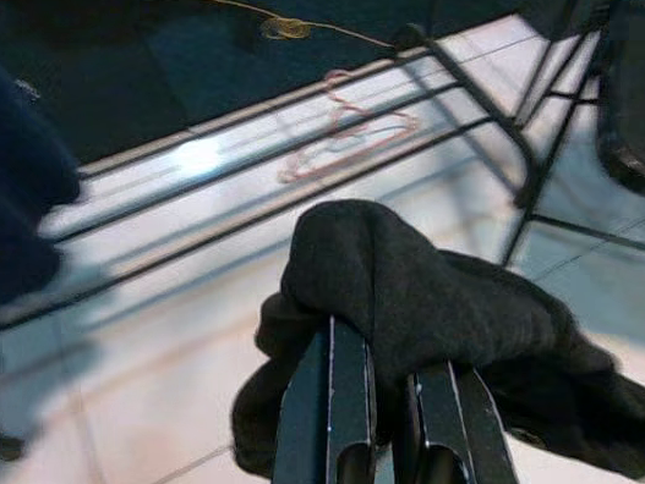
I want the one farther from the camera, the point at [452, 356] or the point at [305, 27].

The point at [305, 27]

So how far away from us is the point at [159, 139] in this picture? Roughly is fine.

Approximately 1003 mm

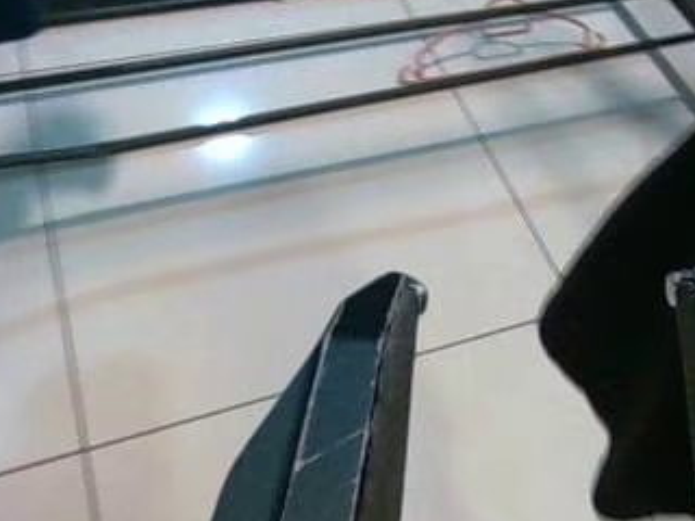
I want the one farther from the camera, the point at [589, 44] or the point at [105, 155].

The point at [589, 44]

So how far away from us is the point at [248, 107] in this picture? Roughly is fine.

Approximately 1135 mm

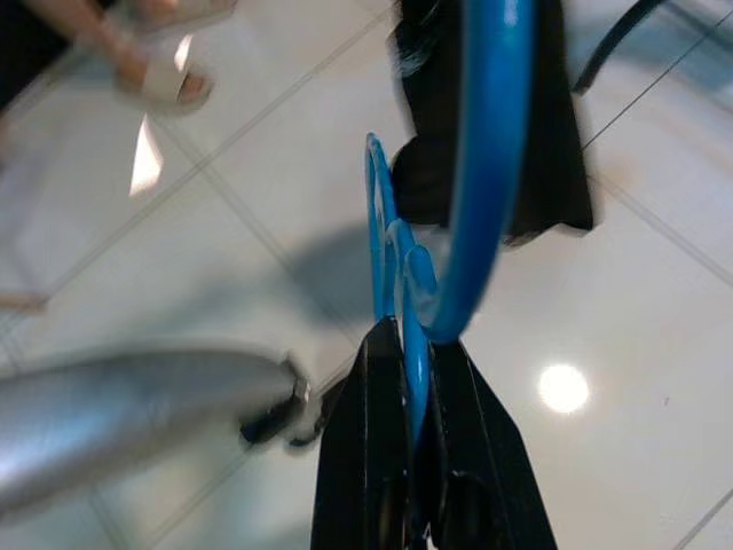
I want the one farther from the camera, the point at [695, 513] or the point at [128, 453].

The point at [695, 513]

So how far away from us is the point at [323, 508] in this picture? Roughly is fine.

Approximately 65 mm

